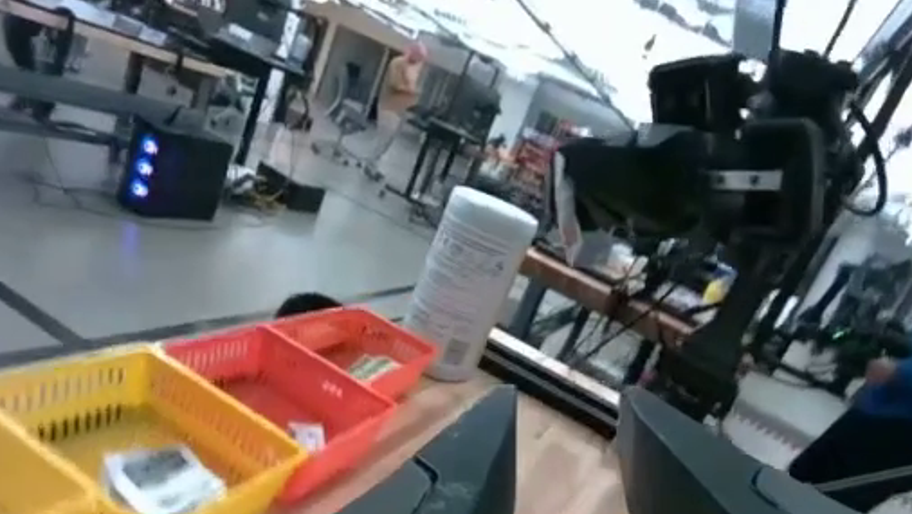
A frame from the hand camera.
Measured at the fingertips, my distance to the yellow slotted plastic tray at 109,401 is 0.405 metres.
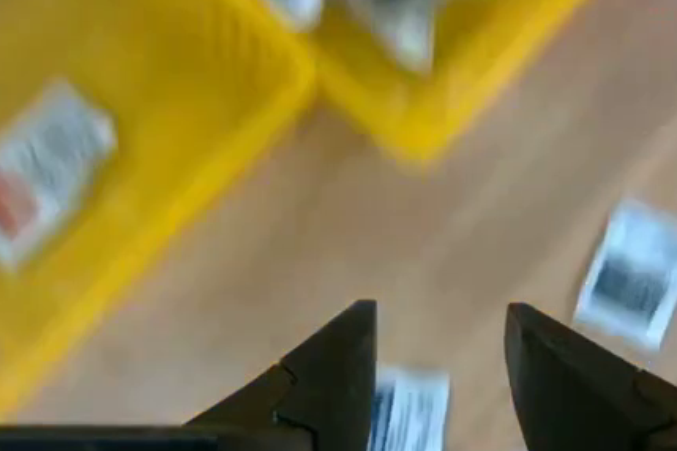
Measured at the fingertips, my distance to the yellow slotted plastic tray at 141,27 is 0.152 metres.
